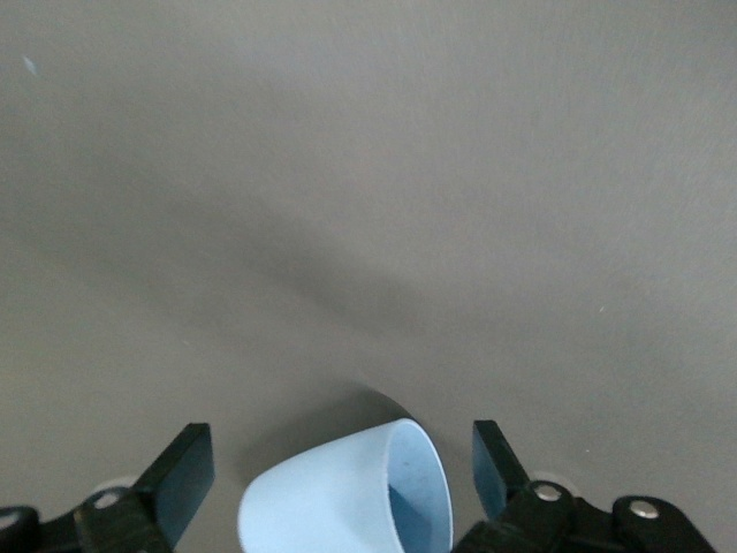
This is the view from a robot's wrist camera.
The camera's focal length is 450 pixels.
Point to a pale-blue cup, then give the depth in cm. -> (x=346, y=494), 19 centimetres
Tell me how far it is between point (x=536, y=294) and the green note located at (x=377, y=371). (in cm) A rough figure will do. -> Not visible.
